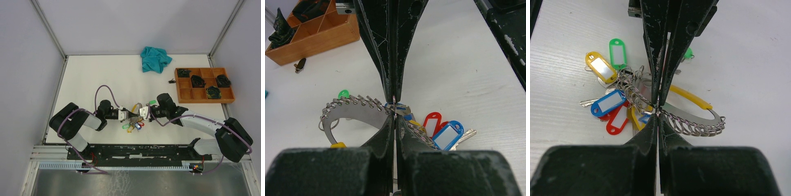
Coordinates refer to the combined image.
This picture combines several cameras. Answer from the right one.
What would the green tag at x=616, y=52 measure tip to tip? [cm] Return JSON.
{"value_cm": 4.7}
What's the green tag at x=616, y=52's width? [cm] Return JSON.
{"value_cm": 2.4}
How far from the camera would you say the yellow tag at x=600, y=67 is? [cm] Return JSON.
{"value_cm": 21.5}
